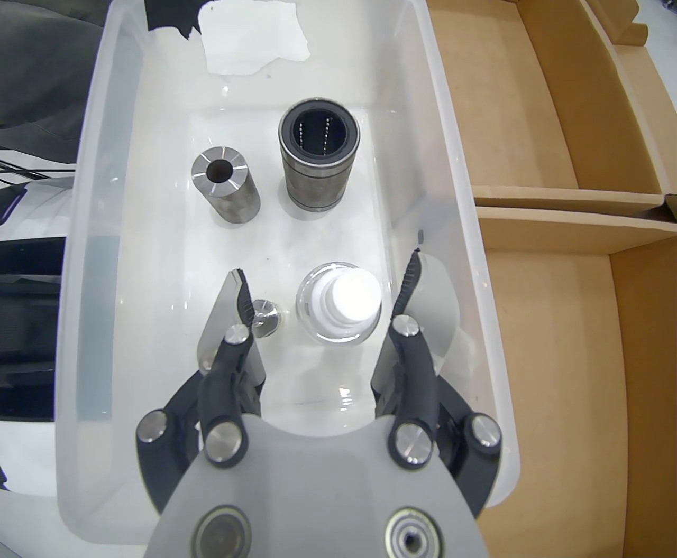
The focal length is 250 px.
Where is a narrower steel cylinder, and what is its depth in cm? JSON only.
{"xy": [226, 185], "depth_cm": 16.8}
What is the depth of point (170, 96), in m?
0.213
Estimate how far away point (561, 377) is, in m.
0.208
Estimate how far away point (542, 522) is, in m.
0.185
